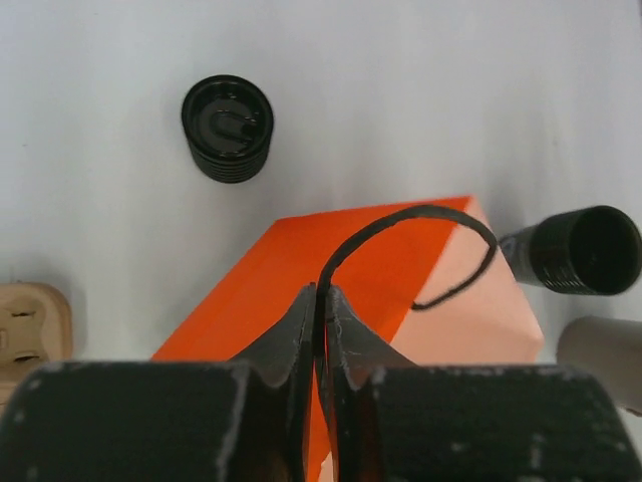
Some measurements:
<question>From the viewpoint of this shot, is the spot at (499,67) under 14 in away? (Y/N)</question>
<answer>N.</answer>
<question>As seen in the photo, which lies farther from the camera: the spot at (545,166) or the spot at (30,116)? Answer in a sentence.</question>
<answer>Depth comparison of the spot at (545,166) and the spot at (30,116): the farther is the spot at (545,166).</answer>
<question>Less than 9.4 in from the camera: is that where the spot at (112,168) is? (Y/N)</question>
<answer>N.</answer>
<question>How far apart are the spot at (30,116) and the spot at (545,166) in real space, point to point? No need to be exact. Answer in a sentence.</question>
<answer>Going straight from the spot at (30,116) to the spot at (545,166) covers 25 in.</answer>
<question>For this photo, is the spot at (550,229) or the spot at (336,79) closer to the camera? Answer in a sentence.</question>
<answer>Between the spot at (550,229) and the spot at (336,79), the lens is nearest to the spot at (550,229).</answer>
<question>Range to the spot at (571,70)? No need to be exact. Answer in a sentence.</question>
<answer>The camera is separated from the spot at (571,70) by 22 in.</answer>
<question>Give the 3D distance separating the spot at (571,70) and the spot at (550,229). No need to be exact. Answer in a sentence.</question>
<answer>The distance separating the spot at (571,70) and the spot at (550,229) is roughly 12 in.</answer>
